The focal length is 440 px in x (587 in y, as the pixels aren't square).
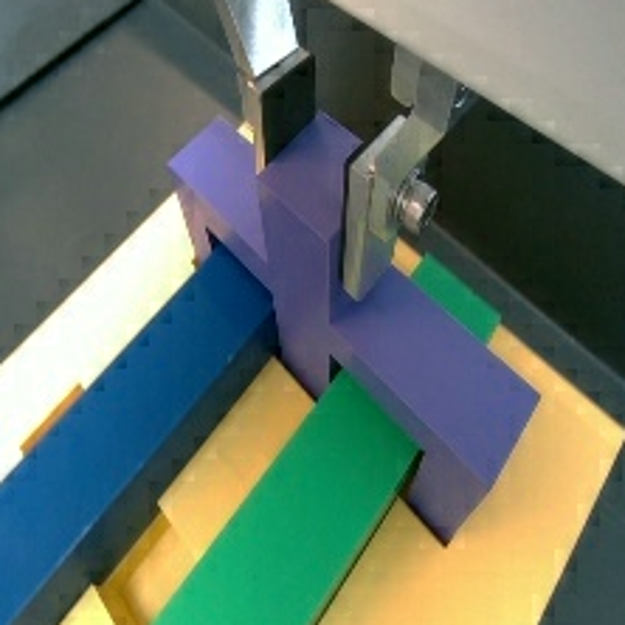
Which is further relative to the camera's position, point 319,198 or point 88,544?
point 88,544

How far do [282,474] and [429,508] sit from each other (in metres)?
0.061

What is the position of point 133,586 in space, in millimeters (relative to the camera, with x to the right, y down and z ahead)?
(-79, 92, 190)

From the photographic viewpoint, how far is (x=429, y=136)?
0.111 m

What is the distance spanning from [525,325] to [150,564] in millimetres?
228

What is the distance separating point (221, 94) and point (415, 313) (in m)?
0.272

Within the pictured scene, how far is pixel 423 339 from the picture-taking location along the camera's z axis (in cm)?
15.2

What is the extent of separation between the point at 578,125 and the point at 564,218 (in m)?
0.204

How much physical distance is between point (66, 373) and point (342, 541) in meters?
0.148

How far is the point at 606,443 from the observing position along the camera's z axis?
0.184m

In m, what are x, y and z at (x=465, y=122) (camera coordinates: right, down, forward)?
(0.090, -0.083, 0.260)

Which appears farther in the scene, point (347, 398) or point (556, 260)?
point (556, 260)

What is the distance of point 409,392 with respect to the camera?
0.472 ft

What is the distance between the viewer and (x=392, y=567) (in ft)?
0.549

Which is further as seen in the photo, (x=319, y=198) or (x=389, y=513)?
(x=389, y=513)

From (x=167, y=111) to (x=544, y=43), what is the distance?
346 mm

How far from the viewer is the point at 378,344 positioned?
152 millimetres

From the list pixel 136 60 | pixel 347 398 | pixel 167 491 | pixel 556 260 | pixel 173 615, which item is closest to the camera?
pixel 173 615

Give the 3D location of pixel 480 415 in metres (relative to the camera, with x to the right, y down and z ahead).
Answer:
(0.053, 0.024, 0.140)

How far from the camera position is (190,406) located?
16.9 cm

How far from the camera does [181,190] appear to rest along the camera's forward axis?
0.645 ft

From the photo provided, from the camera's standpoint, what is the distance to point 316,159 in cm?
14.1

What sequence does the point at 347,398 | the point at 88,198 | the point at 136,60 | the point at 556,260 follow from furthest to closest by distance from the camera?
the point at 136,60
the point at 88,198
the point at 556,260
the point at 347,398
